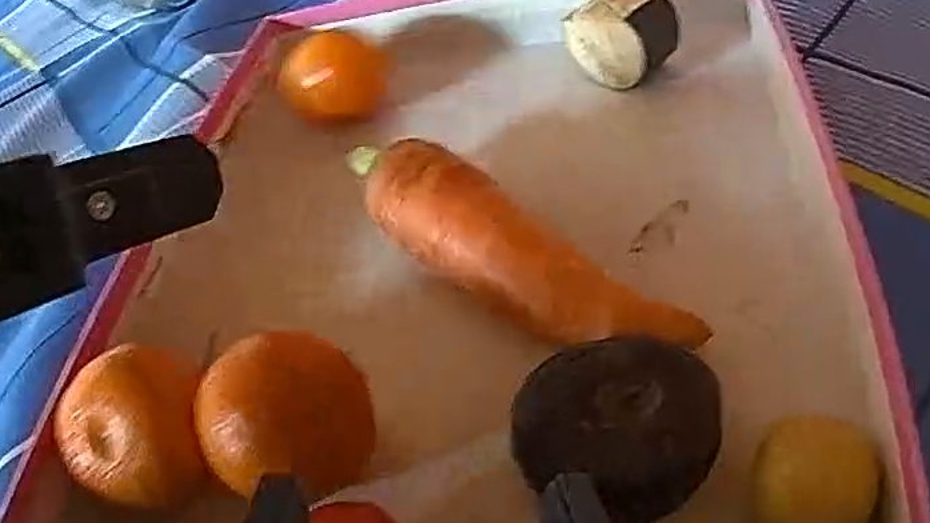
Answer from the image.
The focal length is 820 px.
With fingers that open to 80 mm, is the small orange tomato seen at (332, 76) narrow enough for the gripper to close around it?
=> Yes.
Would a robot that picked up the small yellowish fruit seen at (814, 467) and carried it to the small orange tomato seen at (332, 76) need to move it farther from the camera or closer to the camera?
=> farther
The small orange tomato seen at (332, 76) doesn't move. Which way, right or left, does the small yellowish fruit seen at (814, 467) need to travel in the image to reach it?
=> left
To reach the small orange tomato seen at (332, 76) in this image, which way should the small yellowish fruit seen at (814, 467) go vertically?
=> up
